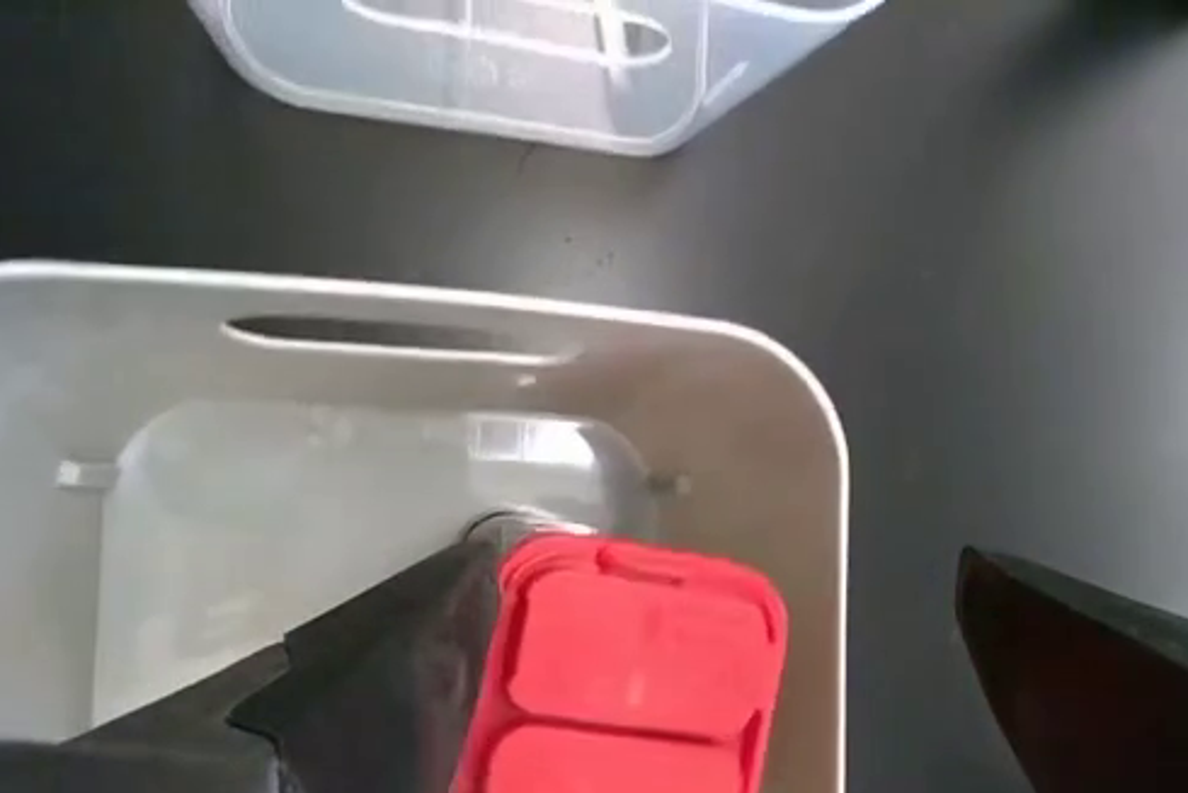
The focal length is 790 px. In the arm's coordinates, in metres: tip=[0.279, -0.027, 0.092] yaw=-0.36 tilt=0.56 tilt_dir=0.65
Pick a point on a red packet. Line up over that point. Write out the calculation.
Red packet: at (617, 706)
Going straight down, the gripper lands at: (700, 571)
Error right in the image ≈ -0.014 m
Error up in the image ≈ -0.019 m
Image right, in the arm's axes = (cos(yaw), sin(yaw)) = (cos(-0.36), sin(-0.36)) = (0.936, -0.352)
Image up, in the arm's axes = (-sin(yaw), cos(yaw)) = (0.352, 0.936)
Move = error right · image right + error up · image up = -0.014 · (0.936, -0.352) + (-0.019) · (0.352, 0.936) = (-0.020, -0.013) m
Target = tip + move = (0.279, -0.027) + (-0.020, -0.013) = (0.259, -0.040) m
Distance to move = √((-0.020)² + (-0.013)²) = 0.024 m
Lined up already (within 0.02 m)? 0.024 ≥ 0.02, so no
